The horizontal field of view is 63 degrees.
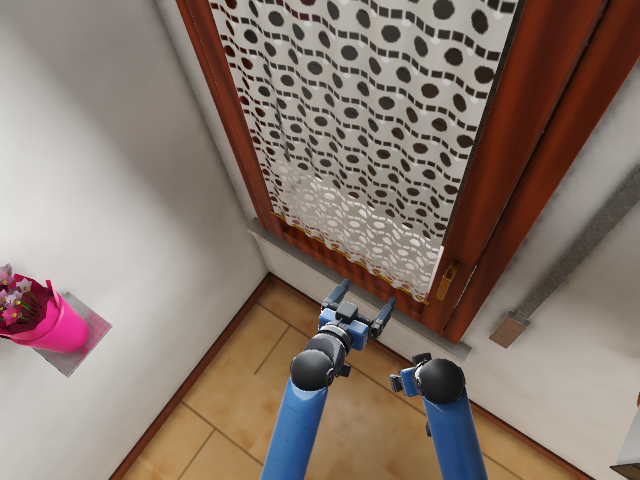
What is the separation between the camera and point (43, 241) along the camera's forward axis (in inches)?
42.48

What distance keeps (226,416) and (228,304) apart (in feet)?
1.464

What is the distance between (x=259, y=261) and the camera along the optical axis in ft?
6.891

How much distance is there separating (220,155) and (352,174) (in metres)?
0.599

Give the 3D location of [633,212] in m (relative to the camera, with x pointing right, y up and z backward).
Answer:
(0.425, 0.037, -0.706)

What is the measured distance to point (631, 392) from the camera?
1.129m

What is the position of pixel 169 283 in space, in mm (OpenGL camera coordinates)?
(-459, -133, -1592)

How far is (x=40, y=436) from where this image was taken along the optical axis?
4.661 feet

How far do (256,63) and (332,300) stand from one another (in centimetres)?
46.7

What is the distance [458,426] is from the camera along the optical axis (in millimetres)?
835

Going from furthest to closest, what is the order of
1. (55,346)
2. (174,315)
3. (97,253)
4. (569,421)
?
1. (174,315)
2. (569,421)
3. (97,253)
4. (55,346)

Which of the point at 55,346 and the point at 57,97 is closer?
the point at 57,97

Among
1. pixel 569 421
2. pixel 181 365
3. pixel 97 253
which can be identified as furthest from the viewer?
pixel 181 365

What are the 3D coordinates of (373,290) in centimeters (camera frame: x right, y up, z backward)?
(15.4, -14.6, -150.5)

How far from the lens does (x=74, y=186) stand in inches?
42.34

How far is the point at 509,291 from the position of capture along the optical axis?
1.095 m

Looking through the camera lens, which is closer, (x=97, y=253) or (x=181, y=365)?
(x=97, y=253)

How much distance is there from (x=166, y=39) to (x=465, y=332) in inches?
41.15

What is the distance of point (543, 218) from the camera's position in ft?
2.731

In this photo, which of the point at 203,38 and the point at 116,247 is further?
the point at 116,247

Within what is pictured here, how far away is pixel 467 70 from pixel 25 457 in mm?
1481

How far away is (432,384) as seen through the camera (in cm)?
84.2

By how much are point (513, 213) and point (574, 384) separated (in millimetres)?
670
